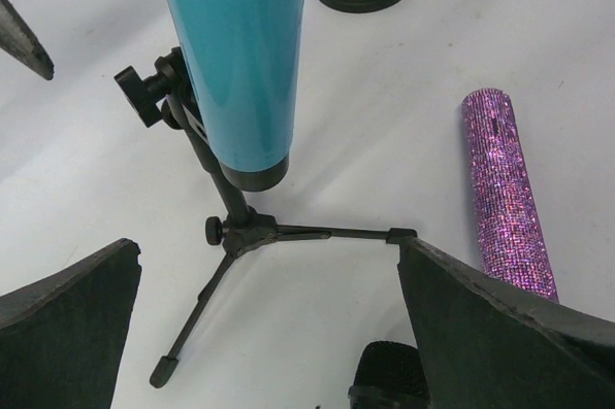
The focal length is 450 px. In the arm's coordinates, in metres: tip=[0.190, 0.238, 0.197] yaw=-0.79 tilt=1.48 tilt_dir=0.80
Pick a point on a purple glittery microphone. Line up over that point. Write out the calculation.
Purple glittery microphone: at (511, 233)
Going straight down, the gripper lands at: (316, 369)
Offset right in the picture: about 0.134 m
Offset up in the picture: about 0.073 m
Picture right, in the arm's axes = (cos(yaw), sin(yaw)) = (cos(-0.79), sin(-0.79)) = (0.704, -0.710)
Picture up, in the arm's axes = (-sin(yaw), cos(yaw)) = (0.710, 0.704)
Move = offset right * picture right + offset up * picture up = 0.134 * (0.704, -0.710) + 0.073 * (0.710, 0.704) = (0.146, -0.044) m
New position = tip + move = (0.190, 0.238) + (0.146, -0.044) = (0.336, 0.194) m
Length of the move = sqrt(0.146^2 + (-0.044)^2) = 0.152 m
Lined up already (within 0.02 m)? 0.152 >= 0.02, so no
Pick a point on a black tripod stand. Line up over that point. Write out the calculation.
Black tripod stand: at (249, 230)
Going straight down, the gripper lands at: (316, 369)
Offset right in the picture: about -0.040 m
Offset up in the picture: about 0.090 m
Picture right, in the arm's axes = (cos(yaw), sin(yaw)) = (cos(-0.79), sin(-0.79)) = (0.704, -0.710)
Picture up, in the arm's axes = (-sin(yaw), cos(yaw)) = (0.710, 0.704)
Move = offset right * picture right + offset up * picture up = -0.040 * (0.704, -0.710) + 0.090 * (0.710, 0.704) = (0.036, 0.092) m
New position = tip + move = (0.190, 0.238) + (0.036, 0.092) = (0.226, 0.330) m
Length of the move = sqrt(0.036^2 + 0.092^2) = 0.099 m
Lined up already (within 0.02 m)? 0.099 >= 0.02, so no
